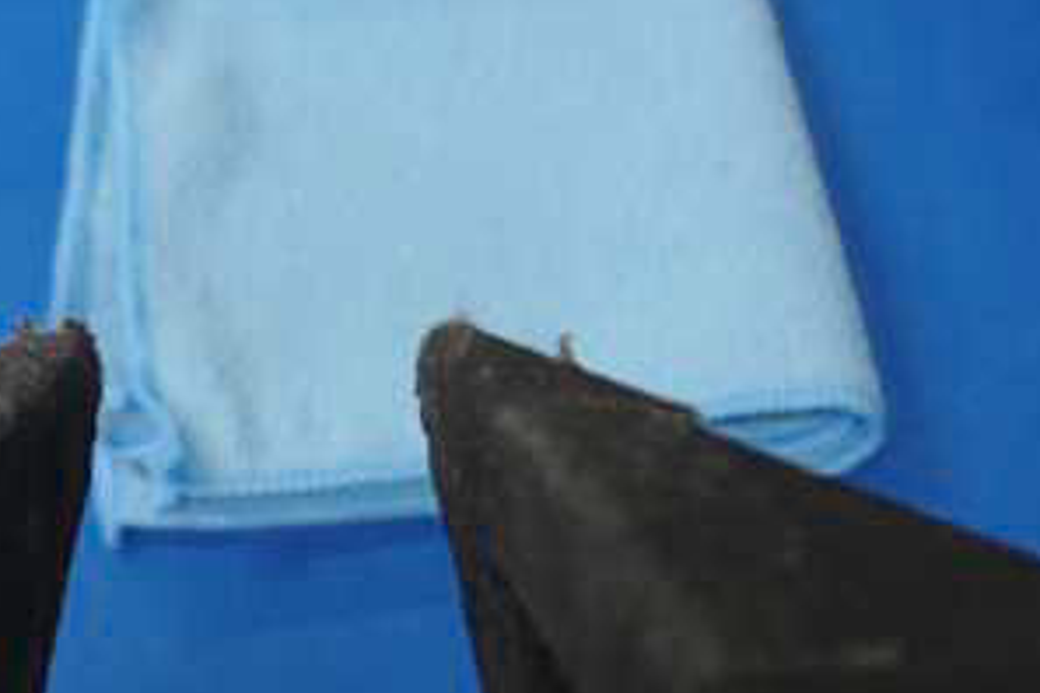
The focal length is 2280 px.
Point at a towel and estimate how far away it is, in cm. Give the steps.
Pixel: (467, 197)
Opposite edges: (59, 237), (824, 183)
Size in the image = √((824 - 59)² + (237 - 183)²) = 767 px
True size ≈ 15.1 cm
Depth = focal length · true size / size in the image = 2280 · 15.1 / 767 = 44.9 cm
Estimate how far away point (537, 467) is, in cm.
11.8
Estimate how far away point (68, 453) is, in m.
0.15
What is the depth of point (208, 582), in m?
0.41
